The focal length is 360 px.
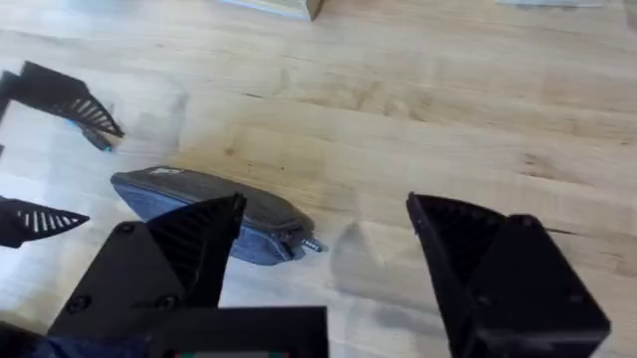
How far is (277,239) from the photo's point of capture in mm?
395

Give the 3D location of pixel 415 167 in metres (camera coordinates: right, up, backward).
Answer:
(0.115, 0.008, -0.451)

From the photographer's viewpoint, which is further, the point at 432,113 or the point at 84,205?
the point at 84,205

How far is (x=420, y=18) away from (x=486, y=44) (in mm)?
93

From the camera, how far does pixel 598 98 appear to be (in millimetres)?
433

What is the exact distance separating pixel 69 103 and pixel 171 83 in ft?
0.602

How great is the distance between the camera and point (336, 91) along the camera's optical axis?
1.606ft

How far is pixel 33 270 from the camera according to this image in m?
0.509

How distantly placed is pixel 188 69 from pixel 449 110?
0.373 meters

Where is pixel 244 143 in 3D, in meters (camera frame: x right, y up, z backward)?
(-0.107, 0.041, -0.496)

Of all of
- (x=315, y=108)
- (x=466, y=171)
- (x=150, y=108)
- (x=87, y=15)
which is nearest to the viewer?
(x=466, y=171)

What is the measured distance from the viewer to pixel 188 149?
50.8 centimetres

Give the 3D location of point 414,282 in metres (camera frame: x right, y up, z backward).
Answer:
(0.107, -0.127, -0.424)

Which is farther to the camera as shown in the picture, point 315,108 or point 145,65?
point 145,65

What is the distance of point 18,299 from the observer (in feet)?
1.653

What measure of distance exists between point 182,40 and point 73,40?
19.3cm

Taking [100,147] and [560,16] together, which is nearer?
[560,16]

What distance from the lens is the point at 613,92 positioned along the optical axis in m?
0.432

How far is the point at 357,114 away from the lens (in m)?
0.478

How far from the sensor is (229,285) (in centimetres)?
45.9

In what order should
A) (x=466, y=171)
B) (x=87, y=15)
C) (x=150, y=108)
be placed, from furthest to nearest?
(x=87, y=15) > (x=150, y=108) > (x=466, y=171)

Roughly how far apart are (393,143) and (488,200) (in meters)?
0.130

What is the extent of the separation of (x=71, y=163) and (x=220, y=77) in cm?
25.6
